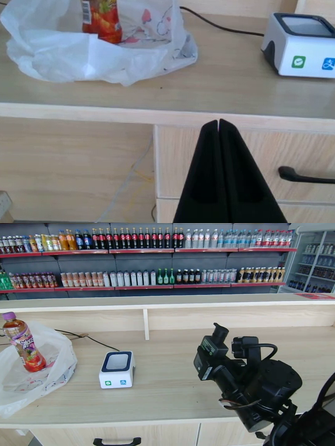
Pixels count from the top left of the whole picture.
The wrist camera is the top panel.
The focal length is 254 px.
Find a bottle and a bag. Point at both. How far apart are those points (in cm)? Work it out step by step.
Bottle: pixel (99, 12), depth ≈ 38.9 cm
Bag: pixel (99, 51), depth ≈ 24.1 cm
Gap across the image ≈ 12.7 cm
Depth gap = 38.9 - 24.1 = 14.8 cm
Straight-line distance = √(gap across the image² + depth gap²) = √(12.7² + 14.8²) = 19.5 cm
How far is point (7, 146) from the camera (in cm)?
88.9
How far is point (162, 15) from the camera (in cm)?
45.8
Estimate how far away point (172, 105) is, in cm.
29.2
